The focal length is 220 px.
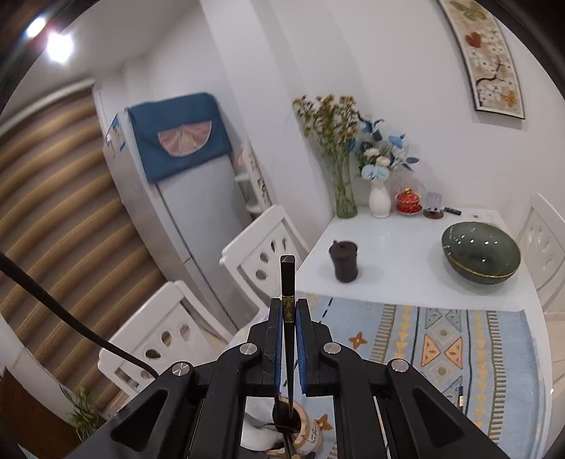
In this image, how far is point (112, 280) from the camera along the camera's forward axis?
3.612 feet

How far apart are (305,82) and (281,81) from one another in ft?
0.585

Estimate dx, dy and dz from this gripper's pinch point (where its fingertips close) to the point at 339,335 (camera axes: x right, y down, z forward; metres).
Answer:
(0.124, 0.154, 0.318)

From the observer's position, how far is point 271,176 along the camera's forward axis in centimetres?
89.6

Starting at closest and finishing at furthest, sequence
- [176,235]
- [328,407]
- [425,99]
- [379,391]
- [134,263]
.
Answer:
[379,391] < [328,407] < [425,99] < [176,235] < [134,263]

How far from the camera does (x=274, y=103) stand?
2.236ft

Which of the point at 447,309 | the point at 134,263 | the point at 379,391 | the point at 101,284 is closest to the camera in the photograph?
the point at 379,391

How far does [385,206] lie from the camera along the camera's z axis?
0.792 meters

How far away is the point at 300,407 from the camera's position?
0.227 meters

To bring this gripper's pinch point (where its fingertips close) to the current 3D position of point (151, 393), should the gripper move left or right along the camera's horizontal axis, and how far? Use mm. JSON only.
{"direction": "left", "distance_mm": 46}

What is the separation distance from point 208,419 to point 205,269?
1.093 metres

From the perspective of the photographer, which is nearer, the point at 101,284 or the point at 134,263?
the point at 101,284

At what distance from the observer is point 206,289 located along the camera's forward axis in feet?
3.545

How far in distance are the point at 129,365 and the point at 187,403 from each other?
0.562 meters

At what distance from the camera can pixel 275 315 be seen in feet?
0.354

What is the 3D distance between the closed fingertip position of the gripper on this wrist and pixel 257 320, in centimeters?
46.3

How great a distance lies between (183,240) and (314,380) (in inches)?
40.31

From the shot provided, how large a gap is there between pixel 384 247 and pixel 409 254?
0.319 ft

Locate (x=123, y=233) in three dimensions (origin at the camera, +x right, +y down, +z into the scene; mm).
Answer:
(-1071, -107, 1164)

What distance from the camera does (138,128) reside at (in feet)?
2.171

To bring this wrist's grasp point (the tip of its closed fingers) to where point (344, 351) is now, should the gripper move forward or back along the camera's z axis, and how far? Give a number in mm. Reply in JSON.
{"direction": "back", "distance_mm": 53}

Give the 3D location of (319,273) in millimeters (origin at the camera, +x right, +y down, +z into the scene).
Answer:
(110, 73, 658)

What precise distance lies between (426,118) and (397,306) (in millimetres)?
704

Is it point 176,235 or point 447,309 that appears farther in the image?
point 176,235

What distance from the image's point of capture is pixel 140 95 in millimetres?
1061

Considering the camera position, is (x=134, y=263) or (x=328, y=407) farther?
(x=134, y=263)

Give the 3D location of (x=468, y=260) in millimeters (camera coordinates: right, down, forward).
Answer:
(529, 31, 453)
